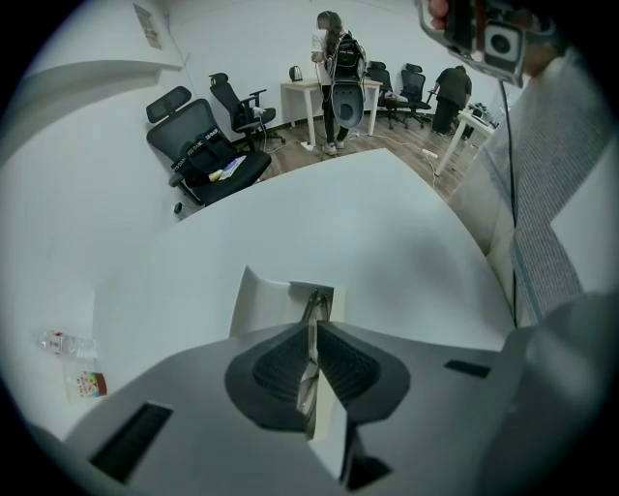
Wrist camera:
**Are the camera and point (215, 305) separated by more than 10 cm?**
Yes

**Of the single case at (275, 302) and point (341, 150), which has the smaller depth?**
The single case at (275, 302)

